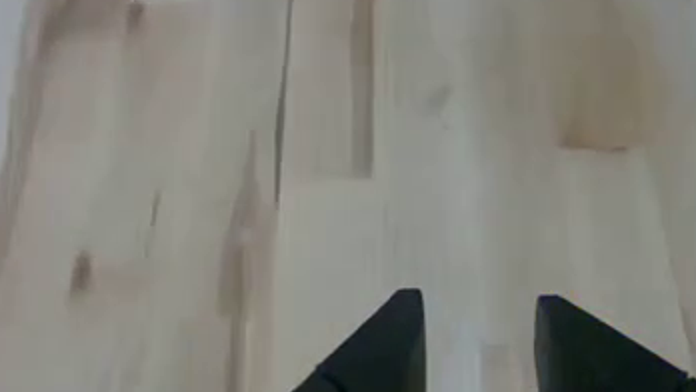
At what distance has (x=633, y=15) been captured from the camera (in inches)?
13.02

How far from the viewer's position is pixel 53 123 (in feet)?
1.093

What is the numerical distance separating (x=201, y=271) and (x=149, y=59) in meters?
0.122

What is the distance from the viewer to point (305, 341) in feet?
0.891

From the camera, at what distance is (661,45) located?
1.051 feet

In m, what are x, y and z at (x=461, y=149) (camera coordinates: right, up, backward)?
(0.054, 0.022, -0.305)

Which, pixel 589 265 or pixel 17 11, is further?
pixel 17 11

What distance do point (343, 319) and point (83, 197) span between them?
0.443 ft

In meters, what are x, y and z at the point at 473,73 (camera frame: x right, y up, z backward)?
(0.064, 0.062, -0.323)

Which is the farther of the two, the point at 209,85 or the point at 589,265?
the point at 209,85

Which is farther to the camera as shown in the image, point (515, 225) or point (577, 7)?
point (577, 7)

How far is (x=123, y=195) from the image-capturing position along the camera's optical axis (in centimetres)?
31.1

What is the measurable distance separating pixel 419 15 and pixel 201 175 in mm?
140

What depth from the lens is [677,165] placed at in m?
0.289

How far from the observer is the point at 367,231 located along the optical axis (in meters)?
0.290

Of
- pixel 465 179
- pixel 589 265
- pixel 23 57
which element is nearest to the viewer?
pixel 589 265

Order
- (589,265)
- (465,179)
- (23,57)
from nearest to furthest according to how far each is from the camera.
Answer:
(589,265) → (465,179) → (23,57)

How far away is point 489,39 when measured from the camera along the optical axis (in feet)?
1.090

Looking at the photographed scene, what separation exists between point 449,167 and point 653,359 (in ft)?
0.747

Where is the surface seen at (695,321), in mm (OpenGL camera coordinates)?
(147, -53, -256)

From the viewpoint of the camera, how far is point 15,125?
1.098 ft

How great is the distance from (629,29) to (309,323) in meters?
0.223

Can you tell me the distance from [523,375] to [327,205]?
114mm
